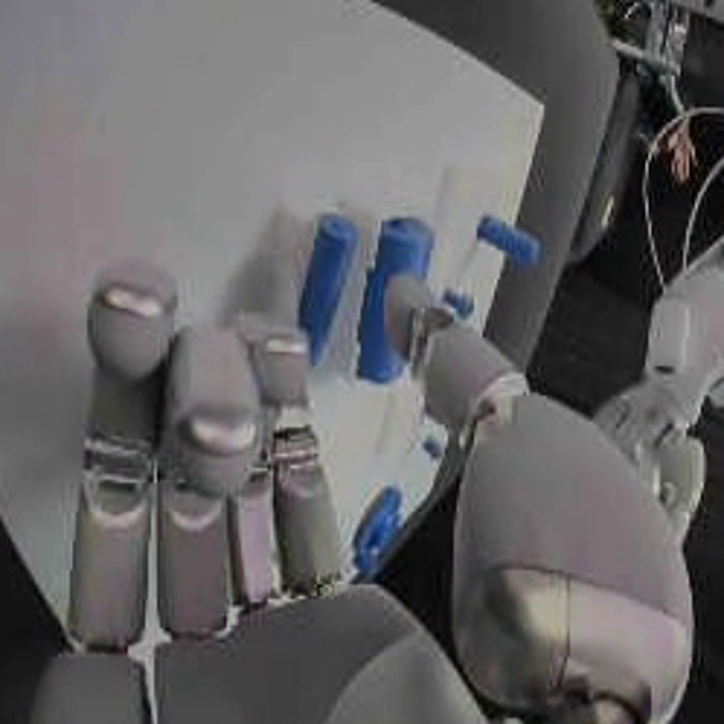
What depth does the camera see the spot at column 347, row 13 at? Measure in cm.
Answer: 12.0 cm
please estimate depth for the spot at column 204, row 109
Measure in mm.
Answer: 100 mm
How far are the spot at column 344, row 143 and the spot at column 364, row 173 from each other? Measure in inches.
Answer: 0.7 in
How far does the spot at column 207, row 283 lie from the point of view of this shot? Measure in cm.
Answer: 12.7 cm
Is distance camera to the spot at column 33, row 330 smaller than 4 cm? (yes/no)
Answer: no
